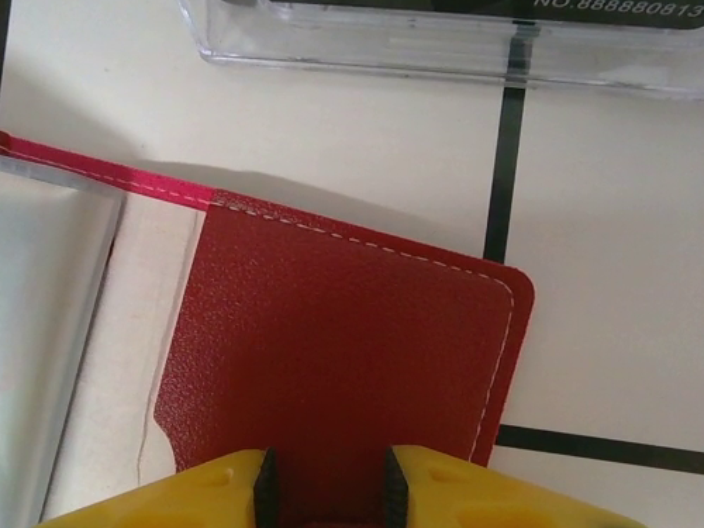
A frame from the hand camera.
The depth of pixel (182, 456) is 9.4 cm.
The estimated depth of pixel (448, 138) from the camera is 10.3 cm.
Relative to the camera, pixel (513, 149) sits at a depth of 10.3 cm.
